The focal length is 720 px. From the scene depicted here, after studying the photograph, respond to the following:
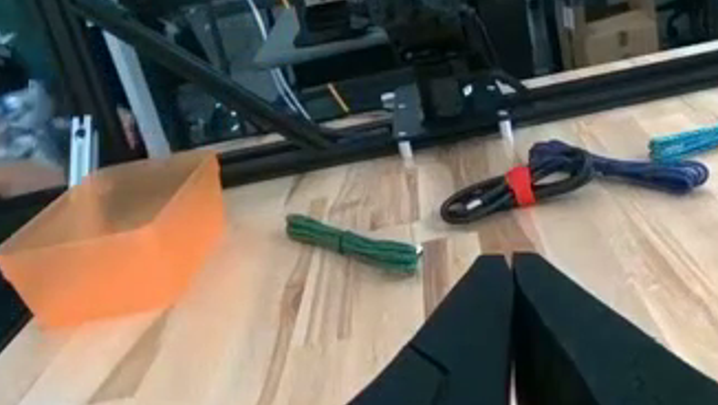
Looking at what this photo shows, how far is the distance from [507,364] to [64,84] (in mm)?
750

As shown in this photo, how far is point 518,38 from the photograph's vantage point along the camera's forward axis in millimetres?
1084

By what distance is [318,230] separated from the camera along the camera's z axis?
1.936 feet

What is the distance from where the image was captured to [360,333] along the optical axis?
1.498 ft

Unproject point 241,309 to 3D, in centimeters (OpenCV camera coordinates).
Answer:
(-8.0, 7.4, 52.3)

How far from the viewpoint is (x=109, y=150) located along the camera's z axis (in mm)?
770

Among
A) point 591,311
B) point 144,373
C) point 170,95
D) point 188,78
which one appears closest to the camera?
point 591,311

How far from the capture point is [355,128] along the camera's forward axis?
0.808 metres

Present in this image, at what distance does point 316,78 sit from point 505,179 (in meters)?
0.578

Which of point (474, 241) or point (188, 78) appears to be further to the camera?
point (188, 78)

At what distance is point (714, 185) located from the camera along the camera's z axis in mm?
510

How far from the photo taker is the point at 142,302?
549 millimetres

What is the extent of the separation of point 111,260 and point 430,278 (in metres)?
0.224

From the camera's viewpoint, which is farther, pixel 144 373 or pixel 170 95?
pixel 170 95

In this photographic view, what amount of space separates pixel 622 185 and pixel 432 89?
24.7 centimetres

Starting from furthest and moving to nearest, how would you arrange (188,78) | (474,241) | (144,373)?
1. (188,78)
2. (474,241)
3. (144,373)

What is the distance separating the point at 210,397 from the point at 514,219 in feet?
0.826

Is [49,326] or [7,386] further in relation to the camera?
[49,326]

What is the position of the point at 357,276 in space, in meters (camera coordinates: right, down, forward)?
(0.001, 0.052, 0.524)

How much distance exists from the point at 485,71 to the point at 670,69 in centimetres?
20.6

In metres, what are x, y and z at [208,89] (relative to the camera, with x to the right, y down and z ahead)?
(-0.150, -0.116, 0.745)

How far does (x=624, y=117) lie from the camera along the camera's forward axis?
680 millimetres

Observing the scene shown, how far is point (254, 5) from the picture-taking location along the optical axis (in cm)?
315.5
